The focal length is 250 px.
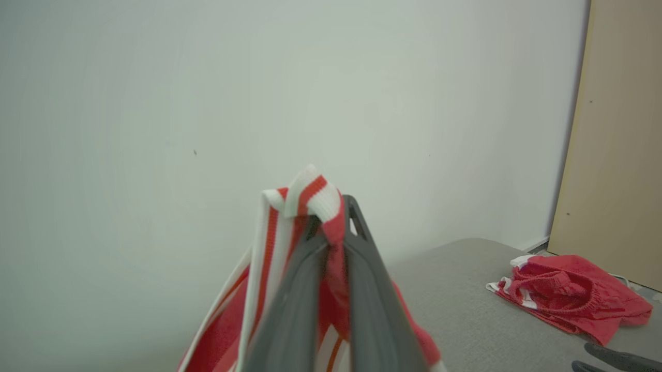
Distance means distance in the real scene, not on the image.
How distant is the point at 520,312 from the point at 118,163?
642mm

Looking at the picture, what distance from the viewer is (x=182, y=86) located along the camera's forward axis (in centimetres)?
37.7

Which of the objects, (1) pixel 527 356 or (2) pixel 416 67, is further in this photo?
(2) pixel 416 67

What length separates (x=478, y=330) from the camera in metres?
0.333

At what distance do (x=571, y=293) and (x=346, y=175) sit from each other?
0.404 m

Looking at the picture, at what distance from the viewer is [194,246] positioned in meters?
0.434

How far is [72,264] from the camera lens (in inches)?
14.07

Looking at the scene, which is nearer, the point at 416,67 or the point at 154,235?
the point at 154,235

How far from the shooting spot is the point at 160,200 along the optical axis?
15.64 inches

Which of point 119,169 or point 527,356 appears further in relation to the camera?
point 119,169

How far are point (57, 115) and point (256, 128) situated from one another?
0.880ft

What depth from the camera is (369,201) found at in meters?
0.578

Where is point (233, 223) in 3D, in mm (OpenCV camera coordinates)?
(-179, 48, 456)

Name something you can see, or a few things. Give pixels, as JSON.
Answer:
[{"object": "beige panel", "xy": [615, 144]}]

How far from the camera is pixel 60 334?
1.197 feet

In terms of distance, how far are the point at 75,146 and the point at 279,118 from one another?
300 mm

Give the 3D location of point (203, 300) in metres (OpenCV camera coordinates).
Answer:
(-0.238, 0.193, 0.460)

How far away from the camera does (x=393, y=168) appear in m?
0.586
